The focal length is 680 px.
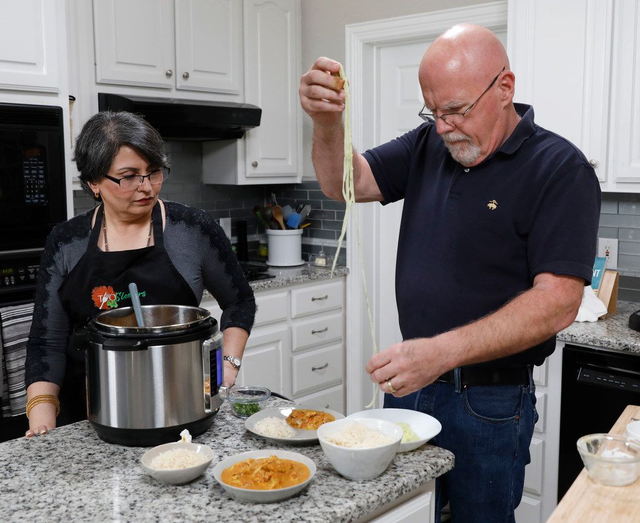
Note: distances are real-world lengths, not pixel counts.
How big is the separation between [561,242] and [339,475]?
0.72 metres

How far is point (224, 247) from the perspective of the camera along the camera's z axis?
1877mm

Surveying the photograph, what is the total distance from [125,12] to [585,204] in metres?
2.41

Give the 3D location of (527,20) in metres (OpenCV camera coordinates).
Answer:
(0.86, -1.00, 2.85)

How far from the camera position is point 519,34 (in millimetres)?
2879

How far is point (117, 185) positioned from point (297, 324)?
2.09 m

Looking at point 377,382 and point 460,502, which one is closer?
point 377,382

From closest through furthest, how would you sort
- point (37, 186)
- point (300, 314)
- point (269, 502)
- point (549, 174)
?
point (269, 502)
point (549, 174)
point (37, 186)
point (300, 314)

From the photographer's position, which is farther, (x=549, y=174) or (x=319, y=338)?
(x=319, y=338)

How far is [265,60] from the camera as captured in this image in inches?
151

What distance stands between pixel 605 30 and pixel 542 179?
140 centimetres

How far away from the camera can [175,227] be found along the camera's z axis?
1.80 meters

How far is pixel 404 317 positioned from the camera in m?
1.85

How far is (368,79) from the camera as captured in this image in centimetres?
387

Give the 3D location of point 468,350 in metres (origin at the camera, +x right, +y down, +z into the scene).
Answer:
(0.31, 0.19, 1.45)

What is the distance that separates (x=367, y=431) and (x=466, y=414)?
0.48 m

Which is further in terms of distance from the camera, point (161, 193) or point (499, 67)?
point (161, 193)

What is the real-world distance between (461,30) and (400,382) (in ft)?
2.86

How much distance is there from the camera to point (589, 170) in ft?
5.34

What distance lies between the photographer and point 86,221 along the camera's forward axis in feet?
5.87

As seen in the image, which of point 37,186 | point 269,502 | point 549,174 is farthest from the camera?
point 37,186

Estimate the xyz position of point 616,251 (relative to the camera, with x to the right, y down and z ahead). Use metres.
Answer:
(1.36, -0.04, 3.13)

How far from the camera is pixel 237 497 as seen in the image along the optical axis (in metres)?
1.21
